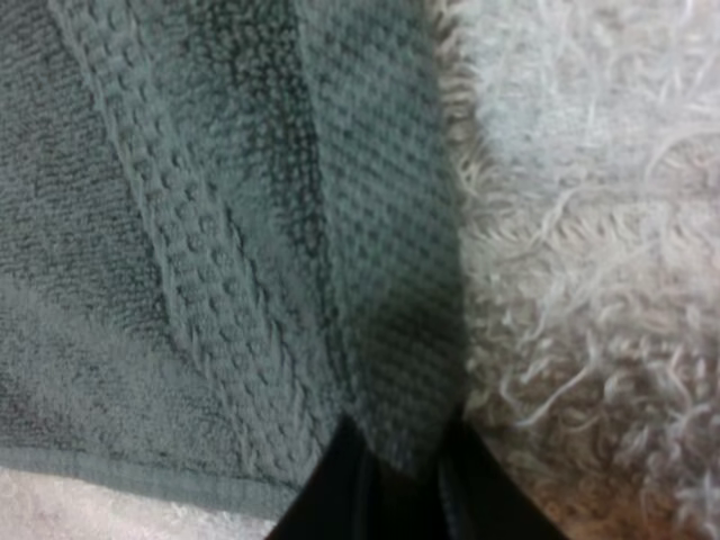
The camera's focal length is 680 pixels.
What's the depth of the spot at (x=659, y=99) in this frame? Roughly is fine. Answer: Around 3in.
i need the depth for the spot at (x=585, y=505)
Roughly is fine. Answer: It's roughly 4in from the lens.
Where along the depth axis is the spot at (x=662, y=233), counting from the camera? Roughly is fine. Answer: Its depth is about 3in.
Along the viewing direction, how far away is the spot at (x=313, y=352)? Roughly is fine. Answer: Roughly 5in.
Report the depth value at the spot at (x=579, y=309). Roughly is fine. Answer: I'd estimate 4in.
